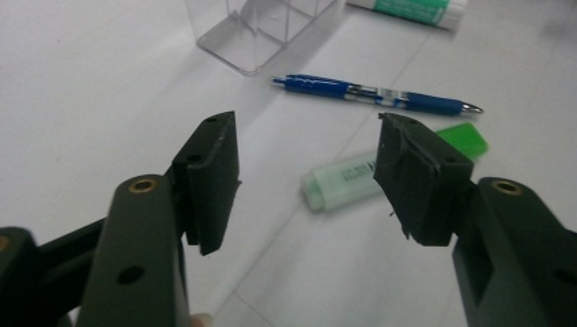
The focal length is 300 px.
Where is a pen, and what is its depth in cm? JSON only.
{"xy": [297, 83], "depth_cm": 20.7}
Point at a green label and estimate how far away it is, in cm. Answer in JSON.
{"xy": [421, 12], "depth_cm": 24.3}
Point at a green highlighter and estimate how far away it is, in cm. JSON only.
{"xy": [339, 183], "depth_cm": 16.4}
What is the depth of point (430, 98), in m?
0.203
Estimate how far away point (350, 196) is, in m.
0.165
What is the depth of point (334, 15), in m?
0.254
